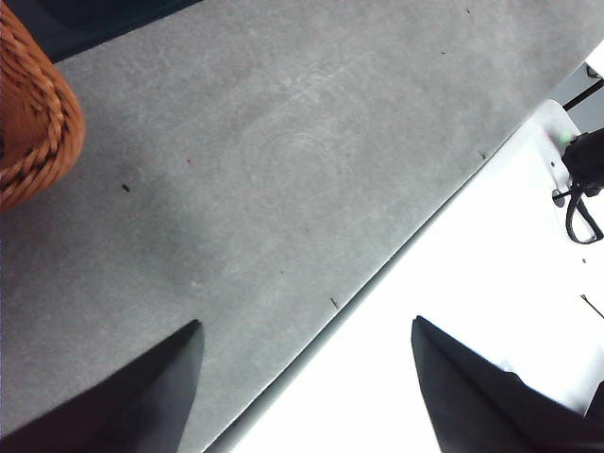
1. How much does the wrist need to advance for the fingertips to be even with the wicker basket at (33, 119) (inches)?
4.1 in or so.
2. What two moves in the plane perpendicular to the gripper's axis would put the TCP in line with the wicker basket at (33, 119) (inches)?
You'd move 5.2 in to the left and 1.9 in up.
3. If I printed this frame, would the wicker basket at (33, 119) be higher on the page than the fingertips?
Yes.
